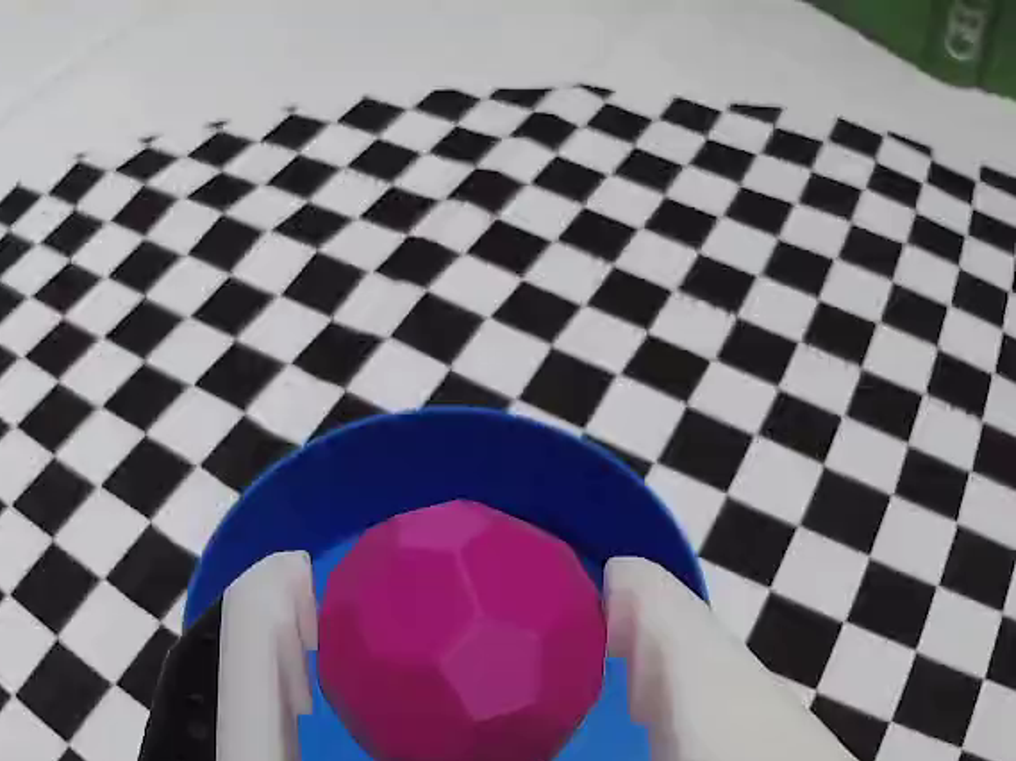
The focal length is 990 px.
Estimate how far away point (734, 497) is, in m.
0.240
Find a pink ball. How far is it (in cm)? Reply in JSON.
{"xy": [463, 629], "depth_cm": 11.1}
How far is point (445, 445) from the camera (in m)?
0.215
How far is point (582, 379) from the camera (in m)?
0.263
